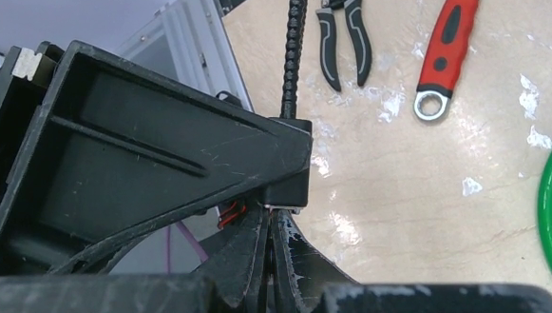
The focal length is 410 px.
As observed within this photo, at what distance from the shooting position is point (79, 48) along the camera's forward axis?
0.389ft

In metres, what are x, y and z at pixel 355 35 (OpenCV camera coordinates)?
(0.087, -0.132, 0.447)

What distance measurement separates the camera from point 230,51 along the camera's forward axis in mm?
540

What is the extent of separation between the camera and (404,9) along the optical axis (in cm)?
43.6

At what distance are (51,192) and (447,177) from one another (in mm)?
349

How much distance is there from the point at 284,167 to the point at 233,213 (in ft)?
1.189

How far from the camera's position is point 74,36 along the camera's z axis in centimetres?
62.1

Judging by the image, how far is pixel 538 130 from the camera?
358 mm

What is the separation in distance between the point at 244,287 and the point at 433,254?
35.0cm

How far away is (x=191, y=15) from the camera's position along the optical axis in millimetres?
585

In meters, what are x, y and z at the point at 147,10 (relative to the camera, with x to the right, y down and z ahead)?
(-0.193, -0.219, 0.614)

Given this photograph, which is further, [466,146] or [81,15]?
[81,15]

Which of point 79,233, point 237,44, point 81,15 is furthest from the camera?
point 81,15

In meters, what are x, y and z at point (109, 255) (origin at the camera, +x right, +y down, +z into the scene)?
(-0.051, 0.030, 0.128)

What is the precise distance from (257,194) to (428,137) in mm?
306

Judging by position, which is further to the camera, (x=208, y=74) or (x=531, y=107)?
(x=208, y=74)

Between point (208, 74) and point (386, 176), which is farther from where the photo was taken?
point (208, 74)

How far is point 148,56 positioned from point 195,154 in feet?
1.761

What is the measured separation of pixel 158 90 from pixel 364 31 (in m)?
0.361

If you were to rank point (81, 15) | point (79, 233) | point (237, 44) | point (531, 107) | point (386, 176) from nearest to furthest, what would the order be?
point (79, 233), point (531, 107), point (386, 176), point (237, 44), point (81, 15)

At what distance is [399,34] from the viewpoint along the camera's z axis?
17.07 inches

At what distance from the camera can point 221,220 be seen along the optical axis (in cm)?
49.5

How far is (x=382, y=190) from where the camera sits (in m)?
0.416
